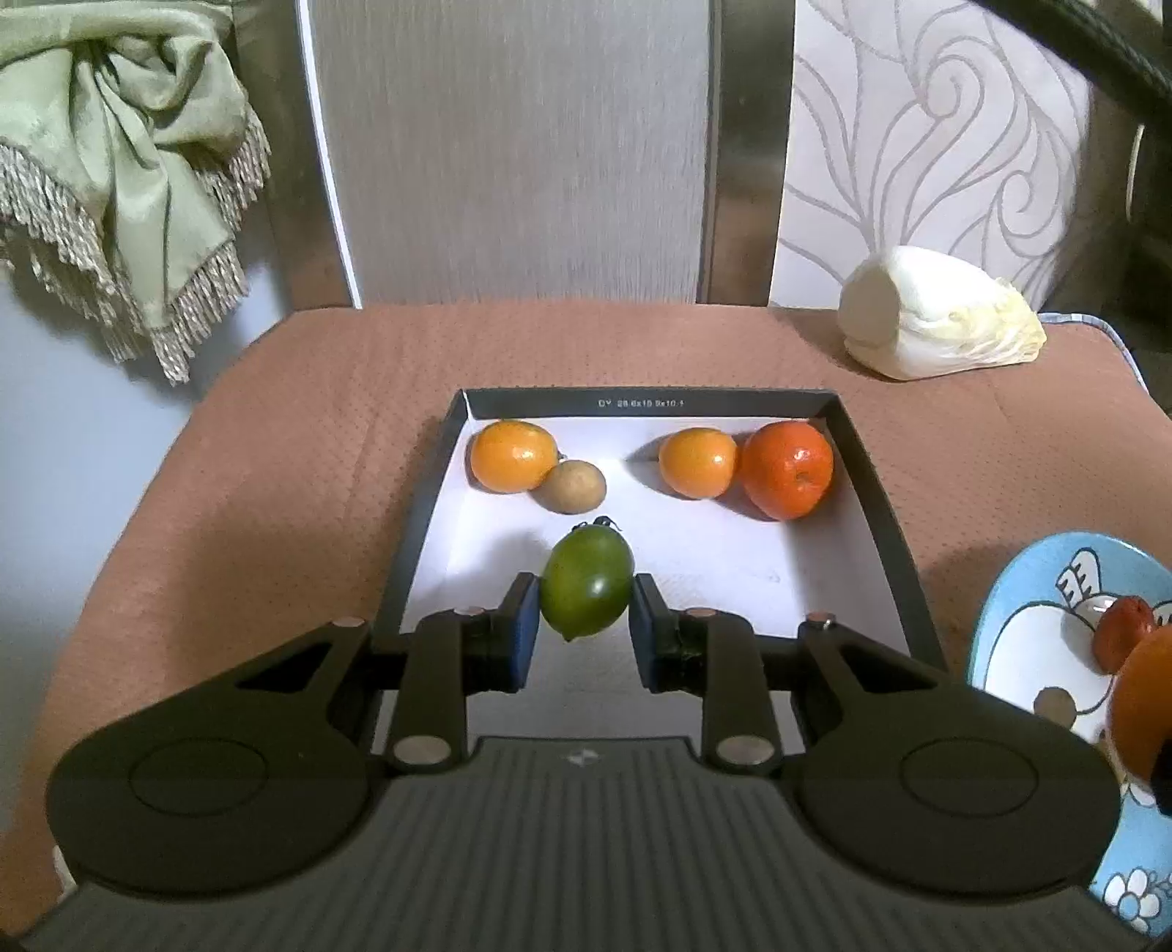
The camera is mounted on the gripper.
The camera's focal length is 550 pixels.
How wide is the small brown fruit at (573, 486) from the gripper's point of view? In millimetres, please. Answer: I'd put it at 25 millimetres.
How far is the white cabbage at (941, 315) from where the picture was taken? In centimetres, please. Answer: I'd say 26.2 centimetres.
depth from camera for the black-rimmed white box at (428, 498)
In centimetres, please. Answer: I'd estimate 20.0 centimetres.
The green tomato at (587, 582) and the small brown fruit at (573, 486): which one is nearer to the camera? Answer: That's the green tomato.
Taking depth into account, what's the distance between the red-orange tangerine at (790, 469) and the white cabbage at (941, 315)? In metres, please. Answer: approx 0.164 metres
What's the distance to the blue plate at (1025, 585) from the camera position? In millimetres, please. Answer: Around 167 millimetres.
